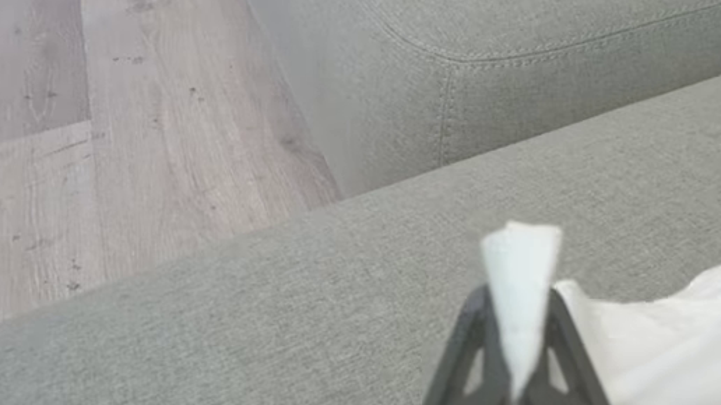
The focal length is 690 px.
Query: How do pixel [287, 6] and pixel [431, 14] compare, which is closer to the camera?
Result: pixel [431, 14]
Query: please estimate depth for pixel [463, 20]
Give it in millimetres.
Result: 457
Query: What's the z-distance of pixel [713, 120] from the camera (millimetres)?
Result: 296
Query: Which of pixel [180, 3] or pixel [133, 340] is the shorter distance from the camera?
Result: pixel [133, 340]
